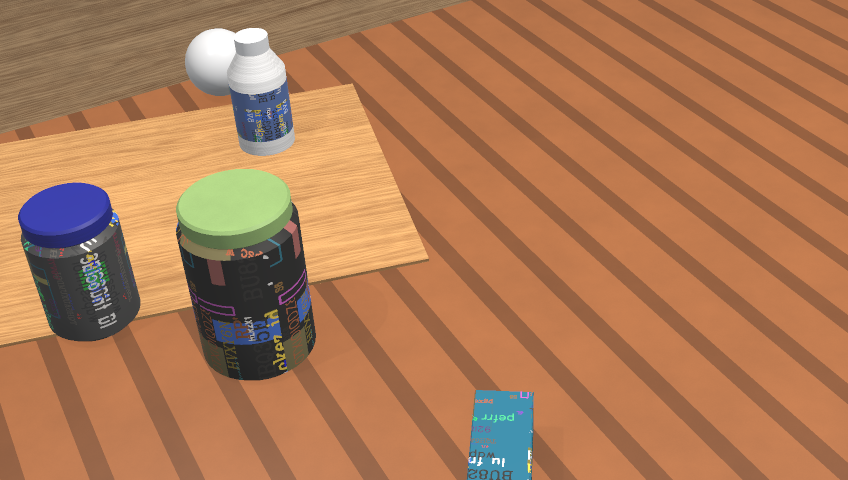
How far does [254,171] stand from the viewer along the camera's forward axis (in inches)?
30.66

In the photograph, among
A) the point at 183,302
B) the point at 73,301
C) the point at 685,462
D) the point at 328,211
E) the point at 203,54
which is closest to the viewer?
the point at 685,462

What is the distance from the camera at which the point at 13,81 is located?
9.117 feet

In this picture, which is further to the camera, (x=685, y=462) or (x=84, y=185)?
(x=84, y=185)

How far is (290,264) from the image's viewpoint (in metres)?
0.760

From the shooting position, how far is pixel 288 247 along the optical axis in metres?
0.752

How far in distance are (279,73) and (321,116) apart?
0.318ft

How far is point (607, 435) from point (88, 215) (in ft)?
1.287

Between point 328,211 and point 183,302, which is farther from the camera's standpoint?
point 328,211

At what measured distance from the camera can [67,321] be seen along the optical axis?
0.826 metres

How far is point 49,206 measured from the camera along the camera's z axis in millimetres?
805

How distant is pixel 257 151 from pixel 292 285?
0.298m

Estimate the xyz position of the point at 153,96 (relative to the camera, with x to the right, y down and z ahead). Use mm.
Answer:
(-277, -147, 1146)

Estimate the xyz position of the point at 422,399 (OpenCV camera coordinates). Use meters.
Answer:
(-0.001, 0.111, 0.783)

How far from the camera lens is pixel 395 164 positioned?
1023mm

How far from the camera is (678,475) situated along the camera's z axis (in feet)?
2.352

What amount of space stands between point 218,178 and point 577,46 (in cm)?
53.8
